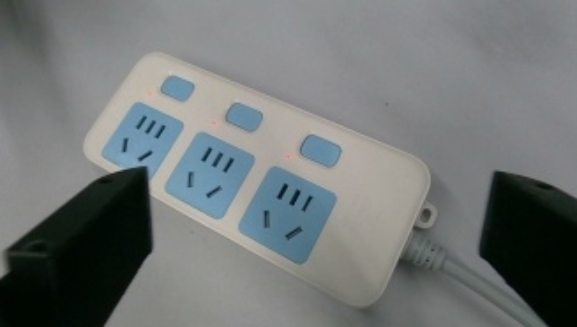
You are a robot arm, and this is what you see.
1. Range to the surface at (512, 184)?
8.7 centimetres
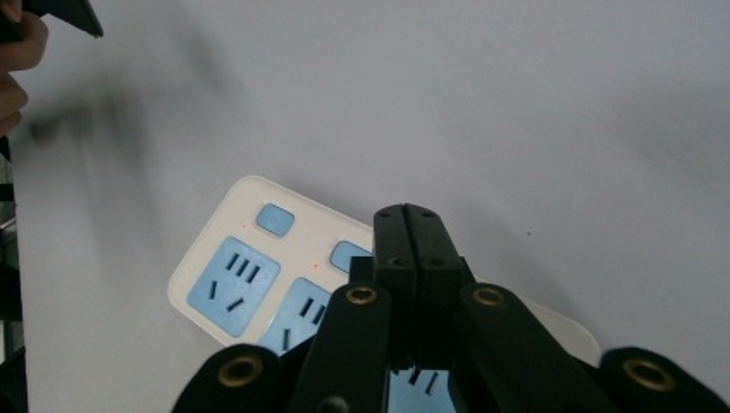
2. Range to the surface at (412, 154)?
19.8 centimetres
